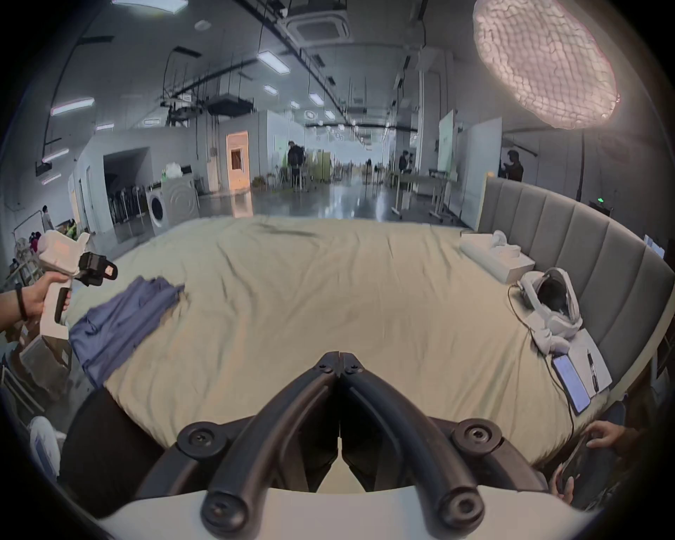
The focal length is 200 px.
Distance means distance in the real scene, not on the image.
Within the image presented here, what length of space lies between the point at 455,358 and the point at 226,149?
8517 mm

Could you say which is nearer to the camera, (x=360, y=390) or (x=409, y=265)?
(x=360, y=390)

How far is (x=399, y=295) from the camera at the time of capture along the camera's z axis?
491mm

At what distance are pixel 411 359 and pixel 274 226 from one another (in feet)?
2.85

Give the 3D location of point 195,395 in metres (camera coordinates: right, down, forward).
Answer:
(-0.228, 0.201, 0.226)

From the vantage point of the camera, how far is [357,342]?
35.8 centimetres

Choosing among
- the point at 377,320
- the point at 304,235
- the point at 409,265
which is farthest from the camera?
the point at 304,235

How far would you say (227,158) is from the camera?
19.774 ft

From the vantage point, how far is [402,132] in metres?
5.66

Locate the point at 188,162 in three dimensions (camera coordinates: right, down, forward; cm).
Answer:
(-552.4, -399.9, 538.6)

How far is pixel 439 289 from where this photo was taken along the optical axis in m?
0.51

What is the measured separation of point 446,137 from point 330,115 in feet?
15.38

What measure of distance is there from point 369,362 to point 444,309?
0.815 feet

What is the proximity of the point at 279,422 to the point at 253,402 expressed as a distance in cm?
25.8

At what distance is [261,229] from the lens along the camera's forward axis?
92.3 centimetres

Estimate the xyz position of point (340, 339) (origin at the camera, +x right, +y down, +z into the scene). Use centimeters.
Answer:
(0.6, 13.1, 36.4)

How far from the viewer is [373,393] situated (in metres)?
0.07

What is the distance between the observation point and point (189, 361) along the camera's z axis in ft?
0.92

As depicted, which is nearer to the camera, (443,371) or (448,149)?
(443,371)

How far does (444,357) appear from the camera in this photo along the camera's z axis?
320 mm

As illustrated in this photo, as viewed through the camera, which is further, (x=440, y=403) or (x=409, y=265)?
(x=409, y=265)

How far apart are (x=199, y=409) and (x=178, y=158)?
8.31 m

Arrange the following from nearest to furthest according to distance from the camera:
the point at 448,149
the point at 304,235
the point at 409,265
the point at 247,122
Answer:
the point at 409,265 < the point at 304,235 < the point at 448,149 < the point at 247,122
